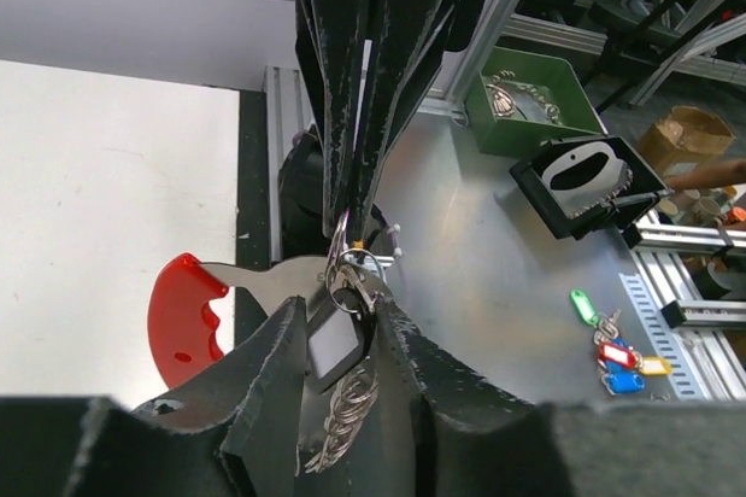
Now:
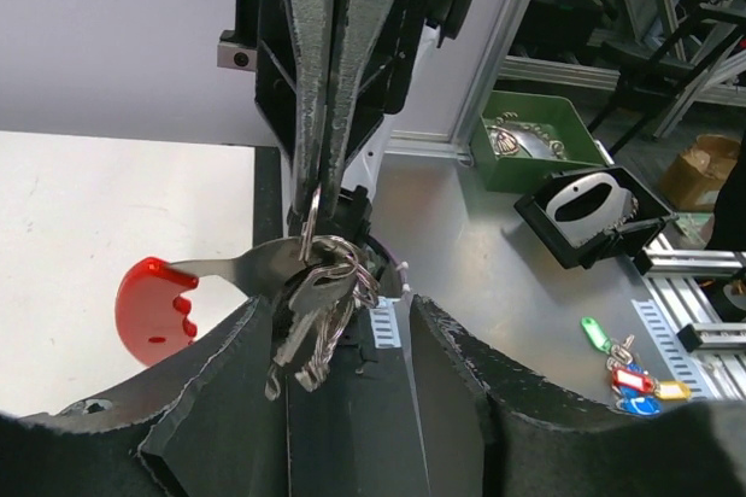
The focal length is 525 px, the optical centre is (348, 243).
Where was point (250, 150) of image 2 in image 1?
[234, 93]
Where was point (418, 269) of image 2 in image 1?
[410, 232]
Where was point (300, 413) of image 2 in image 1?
hidden
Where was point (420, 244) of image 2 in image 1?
[411, 205]
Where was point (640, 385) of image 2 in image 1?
[625, 360]
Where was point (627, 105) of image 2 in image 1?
[610, 71]
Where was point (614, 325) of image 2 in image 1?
[601, 298]
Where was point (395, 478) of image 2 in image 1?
[385, 450]
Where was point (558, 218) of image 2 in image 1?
[553, 187]
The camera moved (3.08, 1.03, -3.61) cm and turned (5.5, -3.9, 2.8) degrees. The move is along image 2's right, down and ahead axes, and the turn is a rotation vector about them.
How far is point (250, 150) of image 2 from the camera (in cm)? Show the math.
In image 1: (234, 93)
Lens distortion: small
With the camera's turn undone = (234, 93) rotated by (-5.5, 3.9, -2.8) degrees = (267, 152)
Shift in x = 267 - 250 = 17 px
Pixels from centre = 267 - 348 = -81 px
Depth = (focal length × move right - pixels from centre × move ahead) / shift = (525 × 3.08 - (-81) × (-3.61)) / 17 = (1617 - 292.41) / 17 = 1324.59 / 17 = 77.9 cm
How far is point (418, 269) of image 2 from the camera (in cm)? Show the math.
In image 1: (410, 232)
Lens distortion: small
With the camera's turn undone = (410, 232) rotated by (-5.5, 3.9, -2.8) degrees = (447, 279)
Shift in x = 447 - 418 = 29 px
Pixels from centre = 447 - 348 = 99 px
Depth = (focal length × move right - pixels from centre × move ahead) / shift = (525 × 3.08 - 99 × (-3.61)) / 29 = (1617 - (-357.39)) / 29 = 1974.39 / 29 = 68.1 cm
